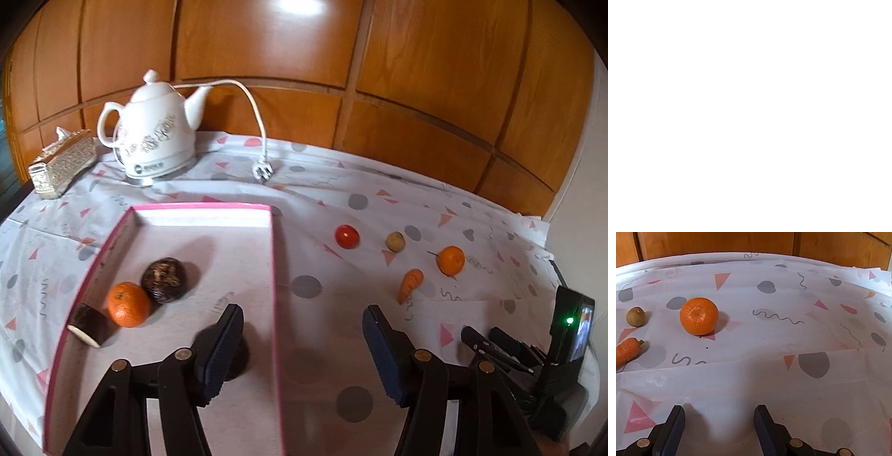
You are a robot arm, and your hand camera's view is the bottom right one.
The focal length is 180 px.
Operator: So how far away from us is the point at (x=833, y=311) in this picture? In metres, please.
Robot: 0.256 m
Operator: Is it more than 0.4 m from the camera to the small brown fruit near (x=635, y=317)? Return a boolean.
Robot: False
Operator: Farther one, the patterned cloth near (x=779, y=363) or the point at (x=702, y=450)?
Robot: The patterned cloth near (x=779, y=363)
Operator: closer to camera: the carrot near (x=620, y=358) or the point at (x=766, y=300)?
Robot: The carrot near (x=620, y=358)
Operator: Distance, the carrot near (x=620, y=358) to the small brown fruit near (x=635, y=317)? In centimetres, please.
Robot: 6.8 cm
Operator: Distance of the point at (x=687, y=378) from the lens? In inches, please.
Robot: 5.1 in
